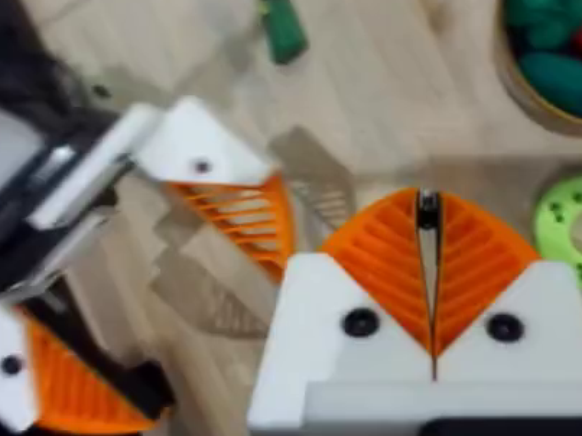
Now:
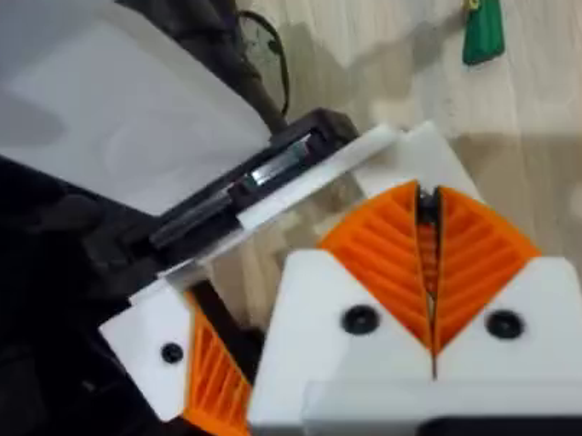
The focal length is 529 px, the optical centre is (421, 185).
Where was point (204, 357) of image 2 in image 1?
[46, 362]
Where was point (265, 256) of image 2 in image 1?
[143, 287]
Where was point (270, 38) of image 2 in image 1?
[92, 84]
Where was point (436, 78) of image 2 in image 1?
[257, 84]
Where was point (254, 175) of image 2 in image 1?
[36, 178]
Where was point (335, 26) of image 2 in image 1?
[151, 59]
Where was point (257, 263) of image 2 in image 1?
[134, 298]
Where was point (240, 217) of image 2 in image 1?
[30, 222]
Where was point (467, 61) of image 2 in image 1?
[278, 61]
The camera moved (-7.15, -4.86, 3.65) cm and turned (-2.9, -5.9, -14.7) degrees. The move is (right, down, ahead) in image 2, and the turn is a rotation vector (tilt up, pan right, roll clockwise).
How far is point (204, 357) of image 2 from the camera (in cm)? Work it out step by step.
In image 1: (46, 362)
Lens distortion: small
Without the rotation = (46, 362) rotated by (2.9, 5.9, 14.7) degrees = (99, 236)
Parallax in y = 236 - 357 = -121 px
Pixels from centre = 236 - 185 = 51 px
Depth = (focal length × move down - pixels from centre × move ahead) / parallax = (529 × (-4.86) - 51 × 3.65) / (-121) = (-2570.94 - 186.15) / (-121) = -2757.09 / (-121) = 22.8 cm
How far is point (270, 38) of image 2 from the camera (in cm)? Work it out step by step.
In image 1: (92, 84)
Lens distortion: small
Without the rotation = (92, 84) rotated by (2.9, 5.9, 14.7) degrees = (196, -8)
Parallax in x = 196 - 270 = -74 px
Pixels from centre = 196 - 421 = -225 px
Depth = (focal length × move right - pixels from centre × move ahead) / parallax = (529 × (-7.15) - (-225) × 3.65) / (-74) = (-3782.35 - (-821.25)) / (-74) = -2961.1 / (-74) = 40.0 cm
